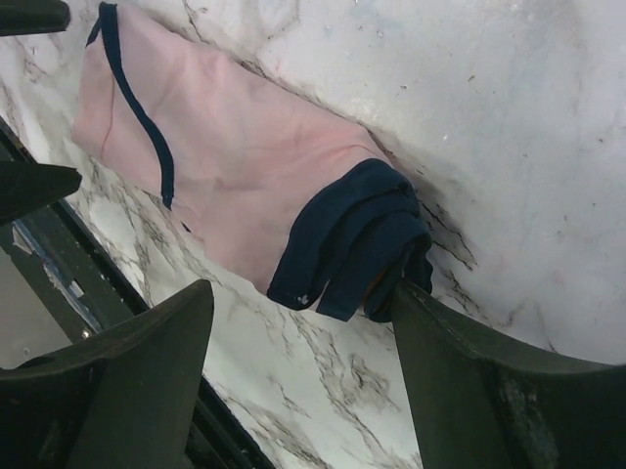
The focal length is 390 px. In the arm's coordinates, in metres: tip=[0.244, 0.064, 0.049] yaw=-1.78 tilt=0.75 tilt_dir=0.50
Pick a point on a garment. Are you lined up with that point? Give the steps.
Garment: pixel (288, 192)
Going straight down, the gripper lands at: (300, 287)
Offset right in the image ≈ -0.012 m
Offset up in the image ≈ 0.034 m
Image right, in the arm's axes = (cos(yaw), sin(yaw)) = (cos(-1.78), sin(-1.78)) = (-0.208, -0.978)
Image up, in the arm's axes = (-sin(yaw), cos(yaw)) = (0.978, -0.208)
Move = offset right * image right + offset up * image up = -0.012 * (-0.208, -0.978) + 0.034 * (0.978, -0.208) = (0.036, 0.005) m
Goal = tip + move = (0.244, 0.064) + (0.036, 0.005) = (0.280, 0.069) m
Length of the move = sqrt(0.036^2 + 0.005^2) = 0.036 m
Lined up (within 0.02 m)? 0.036 >= 0.02, so no
